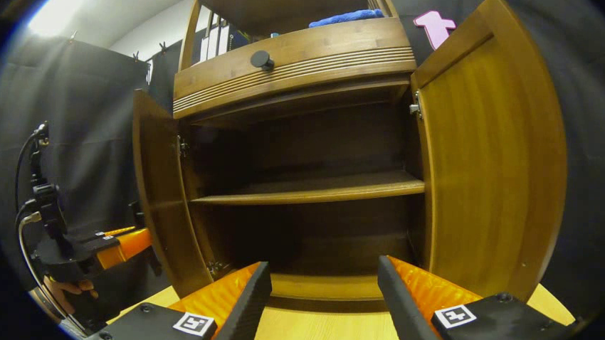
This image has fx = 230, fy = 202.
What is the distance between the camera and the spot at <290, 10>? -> Roughly 0.747 m
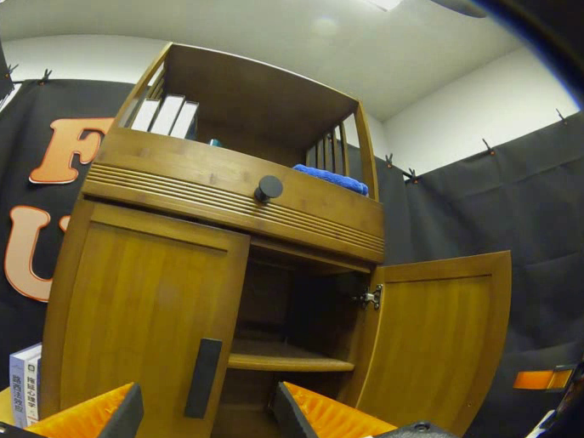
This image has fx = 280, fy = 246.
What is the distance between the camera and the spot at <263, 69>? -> Roughly 0.681 m
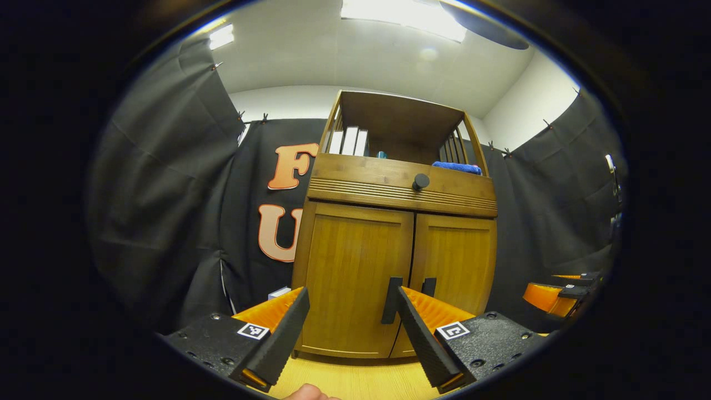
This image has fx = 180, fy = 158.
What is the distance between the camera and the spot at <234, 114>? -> Roughly 0.821 m
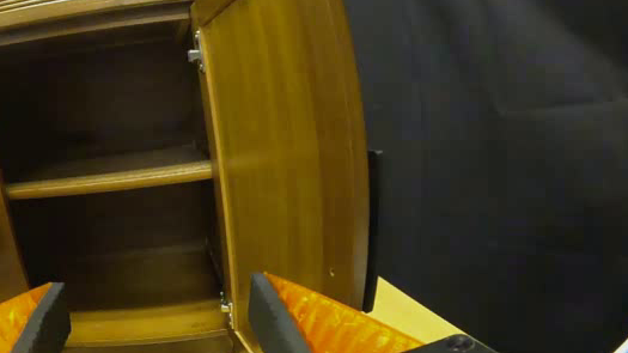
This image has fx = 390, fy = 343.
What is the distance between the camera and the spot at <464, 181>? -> Roughly 1.075 m
